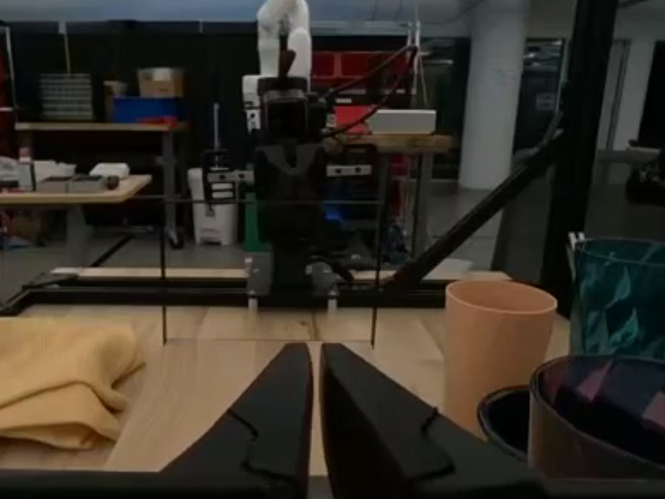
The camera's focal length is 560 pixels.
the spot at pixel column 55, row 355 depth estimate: 480 mm
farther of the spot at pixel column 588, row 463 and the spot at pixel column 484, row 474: the spot at pixel column 588, row 463
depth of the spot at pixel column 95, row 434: 426 mm
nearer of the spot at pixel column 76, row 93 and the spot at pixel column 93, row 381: the spot at pixel column 93, row 381
